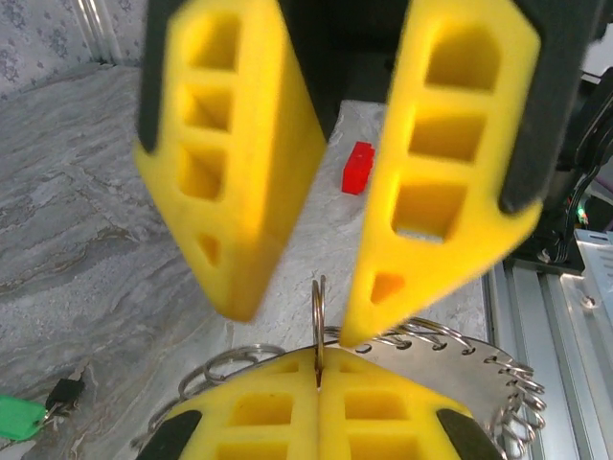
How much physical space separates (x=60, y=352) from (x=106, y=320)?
0.037 m

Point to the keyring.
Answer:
(441, 329)

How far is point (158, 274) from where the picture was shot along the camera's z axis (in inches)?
13.21

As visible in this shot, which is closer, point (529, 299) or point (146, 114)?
point (146, 114)

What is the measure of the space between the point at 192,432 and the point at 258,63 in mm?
63

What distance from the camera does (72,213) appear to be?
39.4 centimetres

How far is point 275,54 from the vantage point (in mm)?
70

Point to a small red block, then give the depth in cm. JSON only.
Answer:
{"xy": [359, 168], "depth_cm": 40.9}

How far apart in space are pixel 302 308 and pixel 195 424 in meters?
0.255

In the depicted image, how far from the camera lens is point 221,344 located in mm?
287

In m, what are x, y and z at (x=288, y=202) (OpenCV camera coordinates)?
(-0.006, -0.007, 0.093)

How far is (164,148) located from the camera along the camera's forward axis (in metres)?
0.072

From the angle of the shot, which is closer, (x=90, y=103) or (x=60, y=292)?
(x=60, y=292)

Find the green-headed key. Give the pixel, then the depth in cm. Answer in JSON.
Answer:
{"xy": [19, 418], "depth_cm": 24.2}

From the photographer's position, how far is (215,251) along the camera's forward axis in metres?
0.073

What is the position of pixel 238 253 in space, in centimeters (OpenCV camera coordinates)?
(-1.4, 0.4, 7.1)

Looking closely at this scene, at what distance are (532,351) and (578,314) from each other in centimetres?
6.2

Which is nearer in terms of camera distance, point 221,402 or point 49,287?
point 221,402

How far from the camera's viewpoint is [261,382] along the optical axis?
7.4 cm

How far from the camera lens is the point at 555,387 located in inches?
10.51
